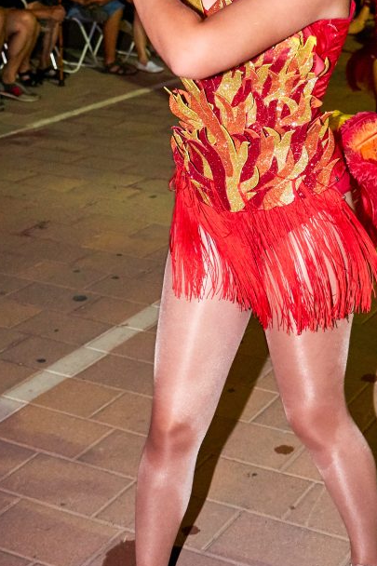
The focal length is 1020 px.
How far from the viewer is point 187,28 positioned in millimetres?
2020

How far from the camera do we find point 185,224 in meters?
2.51

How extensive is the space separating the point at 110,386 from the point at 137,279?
3.59ft

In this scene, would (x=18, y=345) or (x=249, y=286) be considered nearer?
(x=249, y=286)

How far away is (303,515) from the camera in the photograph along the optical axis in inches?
128

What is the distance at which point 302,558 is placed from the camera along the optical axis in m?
3.06

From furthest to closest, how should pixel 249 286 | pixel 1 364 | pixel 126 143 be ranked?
pixel 126 143, pixel 1 364, pixel 249 286

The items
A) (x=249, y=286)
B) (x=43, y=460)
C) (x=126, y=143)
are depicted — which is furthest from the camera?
(x=126, y=143)

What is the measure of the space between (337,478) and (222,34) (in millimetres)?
1175

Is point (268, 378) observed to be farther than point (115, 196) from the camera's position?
No

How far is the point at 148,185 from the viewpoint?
6.52m

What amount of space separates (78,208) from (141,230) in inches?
22.8

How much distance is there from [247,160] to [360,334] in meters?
2.19

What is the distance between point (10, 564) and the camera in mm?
3082

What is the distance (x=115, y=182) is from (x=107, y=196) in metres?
0.29

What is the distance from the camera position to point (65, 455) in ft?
11.8

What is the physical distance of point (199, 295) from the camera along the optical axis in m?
2.43

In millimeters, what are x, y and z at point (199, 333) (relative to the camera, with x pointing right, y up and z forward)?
(27, -119, 2451)

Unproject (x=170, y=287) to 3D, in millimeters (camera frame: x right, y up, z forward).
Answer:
(-42, -9, 2479)

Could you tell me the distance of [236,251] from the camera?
243cm

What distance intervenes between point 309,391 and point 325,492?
3.23 ft

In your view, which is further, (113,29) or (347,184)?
(113,29)

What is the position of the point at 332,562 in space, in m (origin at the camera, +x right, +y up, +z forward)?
(0.42, -0.81, 3.04)
